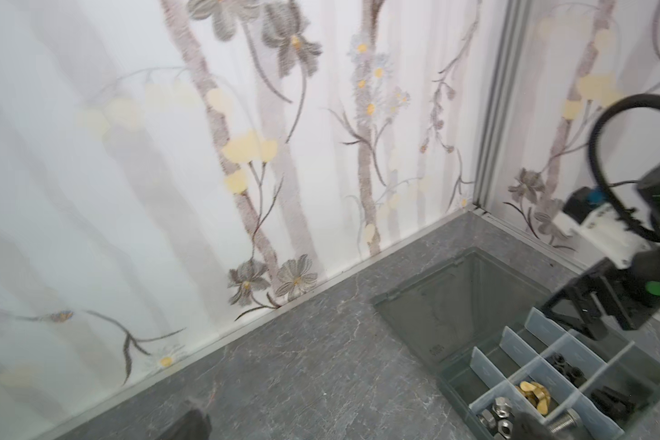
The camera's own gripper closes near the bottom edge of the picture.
Projected onto the approach axis, the distance from the fingertips to the nut at <500, 405> comes to 24.3 cm.
Measured left/right from the fingertips, the nut at <500, 405> sits 21.5 cm to the right.
